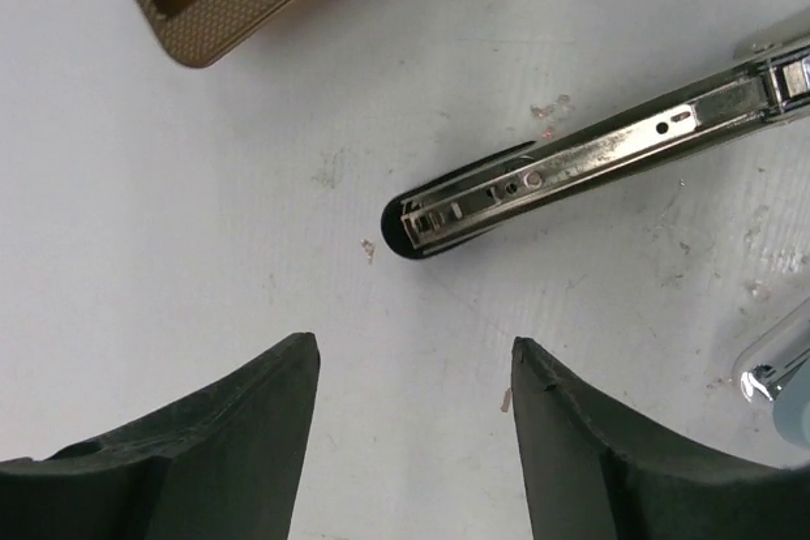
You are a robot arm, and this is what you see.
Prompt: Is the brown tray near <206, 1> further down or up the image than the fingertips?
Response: Up

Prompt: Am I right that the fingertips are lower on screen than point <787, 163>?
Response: Yes

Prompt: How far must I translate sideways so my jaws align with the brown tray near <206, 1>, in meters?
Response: Left: 0.074 meters

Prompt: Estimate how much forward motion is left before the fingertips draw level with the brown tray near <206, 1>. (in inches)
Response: Roughly 4.6 inches

